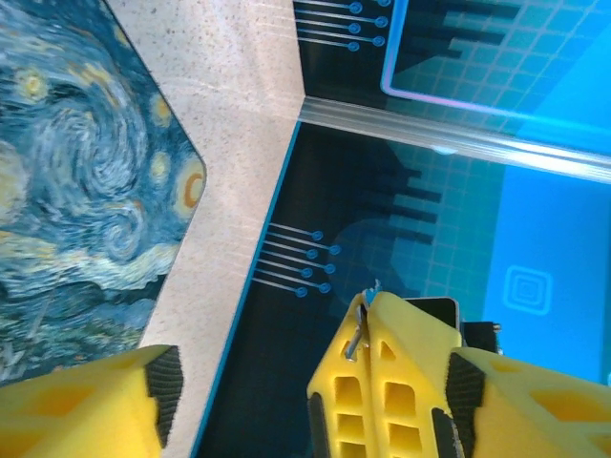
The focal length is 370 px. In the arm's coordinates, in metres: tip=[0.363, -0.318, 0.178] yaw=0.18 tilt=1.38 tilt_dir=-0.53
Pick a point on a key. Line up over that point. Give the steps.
Key: at (352, 347)
Going straight down, the gripper lands at: (0, 278)
Gap right in the picture: about 0.009 m
Gap up in the picture: about -0.027 m
Picture right, in the arm's axes = (cos(yaw), sin(yaw)) = (cos(0.18), sin(0.18)) = (0.984, 0.179)
Picture up, in the arm's axes = (-sin(yaw), cos(yaw)) = (-0.179, 0.984)
Move = gap right * picture right + gap up * picture up = 0.009 * (0.984, 0.179) + (-0.027) * (-0.179, 0.984) = (0.014, -0.025) m
Target = tip + move = (0.363, -0.318) + (0.014, -0.025) = (0.377, -0.343) m
Distance to move = sqrt(0.014^2 + (-0.025)^2) = 0.029 m
Lined up already (within 0.02 m)? 0.029 >= 0.02, so no
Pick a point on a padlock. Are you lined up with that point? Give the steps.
Padlock: at (393, 373)
Going straight down, the gripper lands at: (0, 278)
Gap right in the picture: about 0.005 m
Gap up in the picture: about -0.025 m
Picture right, in the arm's axes = (cos(yaw), sin(yaw)) = (cos(0.18), sin(0.18)) = (0.984, 0.179)
Picture up, in the arm's axes = (-sin(yaw), cos(yaw)) = (-0.179, 0.984)
Move = gap right * picture right + gap up * picture up = 0.005 * (0.984, 0.179) + (-0.025) * (-0.179, 0.984) = (0.009, -0.024) m
Target = tip + move = (0.363, -0.318) + (0.009, -0.024) = (0.372, -0.342) m
Distance to move = sqrt(0.009^2 + (-0.024)^2) = 0.026 m
Lined up (within 0.02 m)? 0.026 >= 0.02, so no
